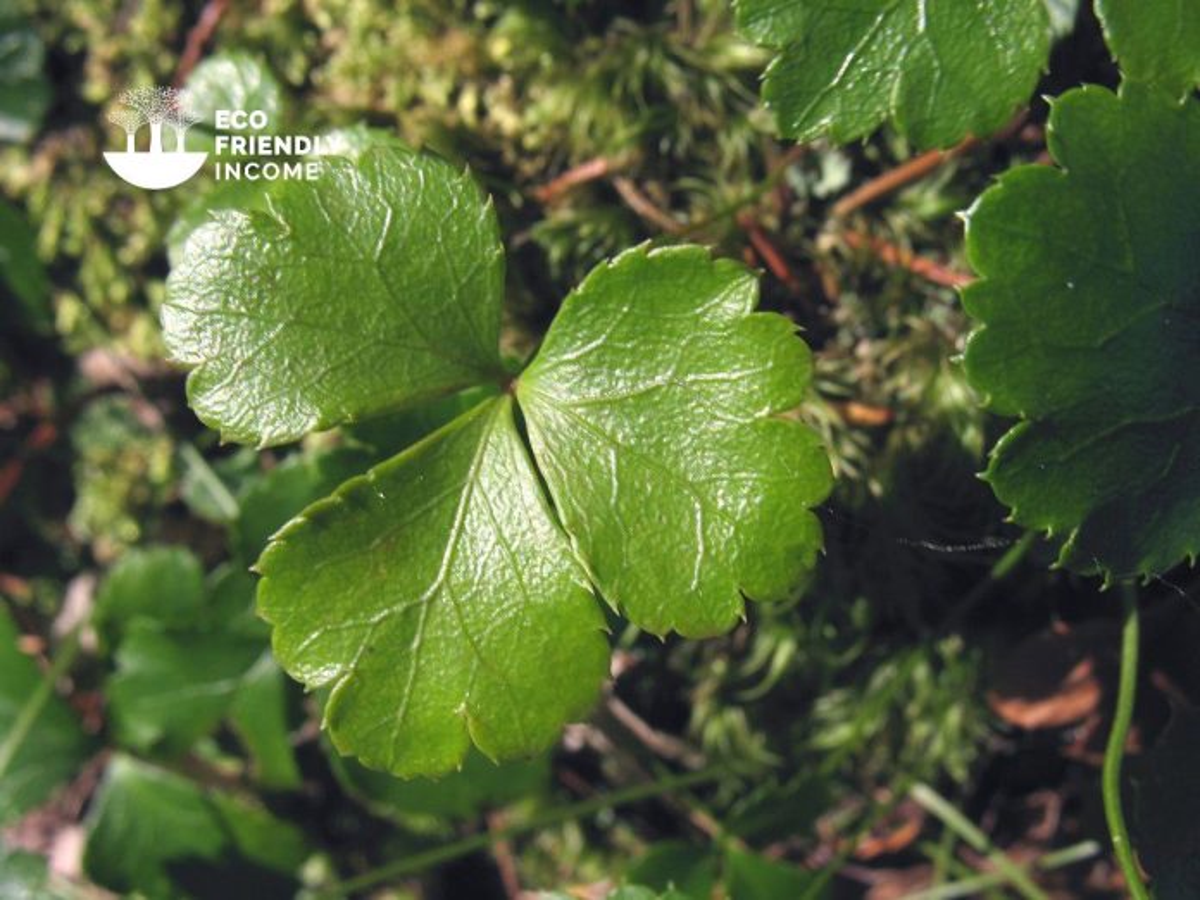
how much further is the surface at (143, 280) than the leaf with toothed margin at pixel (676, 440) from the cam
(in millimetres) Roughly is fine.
Depth difference is 38 mm.
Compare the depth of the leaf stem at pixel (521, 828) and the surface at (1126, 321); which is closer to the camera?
The surface at (1126, 321) is the nearer one.
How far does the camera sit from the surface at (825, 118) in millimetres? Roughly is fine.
90 mm, roughly.
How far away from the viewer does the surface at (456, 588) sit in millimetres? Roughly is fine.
It's about 91 mm away.
